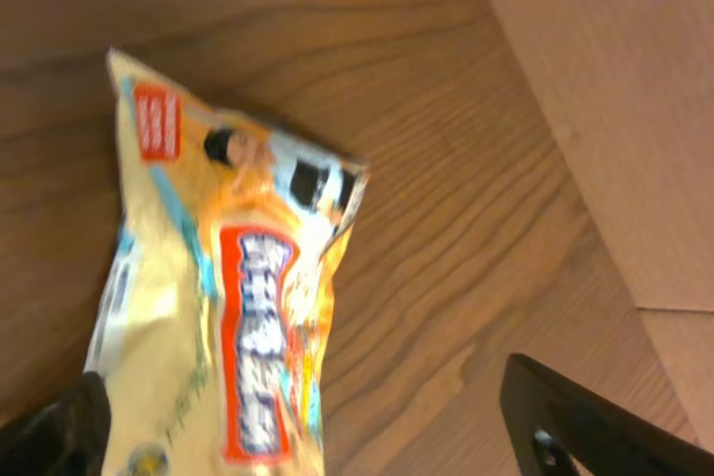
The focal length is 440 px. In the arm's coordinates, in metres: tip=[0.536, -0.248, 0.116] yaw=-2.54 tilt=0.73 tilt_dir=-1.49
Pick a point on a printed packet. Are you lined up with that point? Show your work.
Printed packet: at (241, 197)
Going straight down, the gripper lands at: (188, 361)
Gap right in the image: about 0.012 m
Gap up in the image: about 0.071 m
Image right, in the arm's axes = (cos(yaw), sin(yaw)) = (cos(-2.54), sin(-2.54)) = (-0.824, -0.566)
Image up, in the arm's axes = (-sin(yaw), cos(yaw)) = (0.566, -0.824)
Move = gap right * image right + gap up * image up = 0.012 * (-0.824, -0.566) + 0.071 * (0.566, -0.824) = (0.030, -0.065) m
Goal = tip + move = (0.536, -0.248) + (0.030, -0.065) = (0.566, -0.313) m
Distance to move = sqrt(0.030^2 + (-0.065)^2) = 0.072 m
Lined up (within 0.02 m)? 0.072 >= 0.02, so no
